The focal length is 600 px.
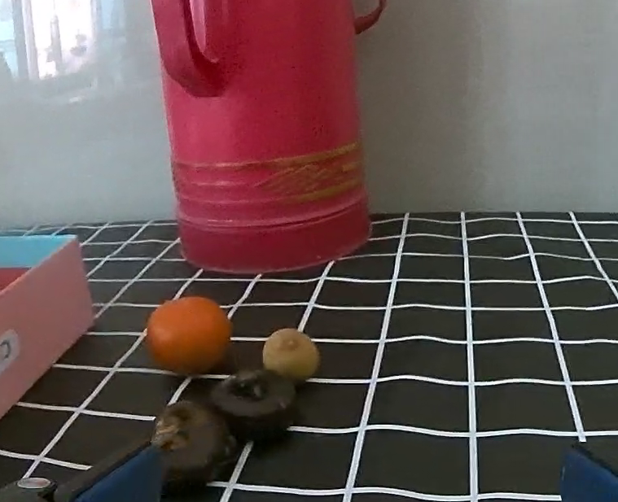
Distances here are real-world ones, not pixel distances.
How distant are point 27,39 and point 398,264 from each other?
0.453 m

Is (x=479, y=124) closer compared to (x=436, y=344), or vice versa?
(x=436, y=344)

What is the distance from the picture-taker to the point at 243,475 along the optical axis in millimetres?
229

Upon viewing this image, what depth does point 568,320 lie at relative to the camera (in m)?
0.320

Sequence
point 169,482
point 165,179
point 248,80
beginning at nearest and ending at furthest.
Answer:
point 169,482, point 248,80, point 165,179

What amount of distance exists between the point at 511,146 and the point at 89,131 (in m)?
0.406

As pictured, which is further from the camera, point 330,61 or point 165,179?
point 165,179

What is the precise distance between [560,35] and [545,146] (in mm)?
100

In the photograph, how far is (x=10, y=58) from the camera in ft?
1.890

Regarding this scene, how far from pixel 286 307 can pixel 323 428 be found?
0.126 m

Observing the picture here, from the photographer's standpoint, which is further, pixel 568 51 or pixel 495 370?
pixel 568 51

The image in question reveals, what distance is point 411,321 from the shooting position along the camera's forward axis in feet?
1.110

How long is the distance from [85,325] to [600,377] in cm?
29.5

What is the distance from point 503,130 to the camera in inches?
19.74

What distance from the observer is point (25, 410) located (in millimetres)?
283

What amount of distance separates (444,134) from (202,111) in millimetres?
220

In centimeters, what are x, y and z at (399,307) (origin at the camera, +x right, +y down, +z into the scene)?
(5.3, 3.3, 35.8)

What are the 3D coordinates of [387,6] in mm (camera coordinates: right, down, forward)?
(64, -209, 488)

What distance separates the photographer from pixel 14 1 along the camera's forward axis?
55.4cm

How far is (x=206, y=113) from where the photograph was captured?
15.69 inches

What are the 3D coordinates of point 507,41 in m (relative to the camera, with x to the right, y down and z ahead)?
(0.164, -0.180, 0.477)

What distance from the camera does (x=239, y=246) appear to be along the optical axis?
422mm

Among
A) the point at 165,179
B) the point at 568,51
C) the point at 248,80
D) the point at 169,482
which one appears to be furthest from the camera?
the point at 165,179
